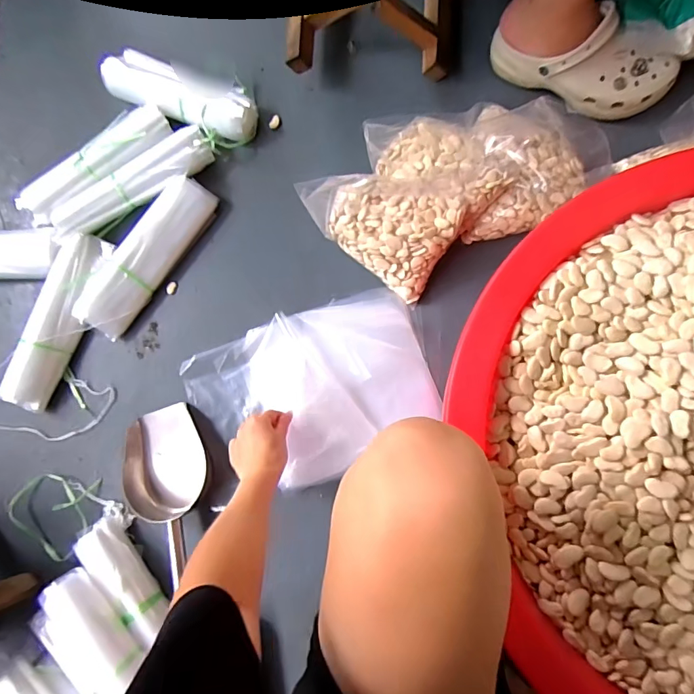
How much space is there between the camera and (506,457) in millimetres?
430

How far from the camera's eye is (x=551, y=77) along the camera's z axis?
2.114 feet

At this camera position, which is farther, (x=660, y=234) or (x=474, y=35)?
(x=474, y=35)

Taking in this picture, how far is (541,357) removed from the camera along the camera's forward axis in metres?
0.425

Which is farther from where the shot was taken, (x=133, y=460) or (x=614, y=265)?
(x=133, y=460)

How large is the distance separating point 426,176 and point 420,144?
55mm

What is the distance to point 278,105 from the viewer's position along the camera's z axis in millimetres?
756

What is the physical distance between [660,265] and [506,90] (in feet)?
1.427

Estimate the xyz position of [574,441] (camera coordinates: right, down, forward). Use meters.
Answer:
(0.207, 0.086, 0.404)

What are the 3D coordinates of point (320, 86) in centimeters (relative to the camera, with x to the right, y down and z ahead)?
(-4.5, -43.9, 74.8)

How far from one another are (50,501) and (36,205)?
482 millimetres

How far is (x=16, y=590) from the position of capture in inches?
25.61

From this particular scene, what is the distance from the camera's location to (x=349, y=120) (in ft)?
2.414

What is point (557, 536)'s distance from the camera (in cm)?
40.9

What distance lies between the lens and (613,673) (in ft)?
1.296

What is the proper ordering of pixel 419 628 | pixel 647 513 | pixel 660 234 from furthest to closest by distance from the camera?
1. pixel 660 234
2. pixel 647 513
3. pixel 419 628

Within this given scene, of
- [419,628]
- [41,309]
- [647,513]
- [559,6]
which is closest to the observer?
[419,628]

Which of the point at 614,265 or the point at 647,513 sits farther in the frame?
the point at 614,265

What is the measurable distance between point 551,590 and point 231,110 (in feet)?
2.525

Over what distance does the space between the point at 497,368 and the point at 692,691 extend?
1.002ft

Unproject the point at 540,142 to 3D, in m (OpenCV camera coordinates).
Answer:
(0.276, -0.291, 0.631)

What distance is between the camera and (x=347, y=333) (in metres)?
0.670

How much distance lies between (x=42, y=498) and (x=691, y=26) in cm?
115.3
